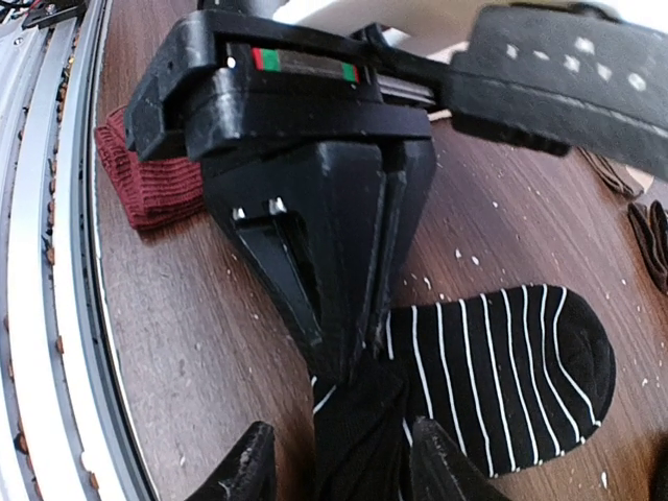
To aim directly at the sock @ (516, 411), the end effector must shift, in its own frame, down.
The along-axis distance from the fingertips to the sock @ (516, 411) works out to 1.0 in.
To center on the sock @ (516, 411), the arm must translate right.
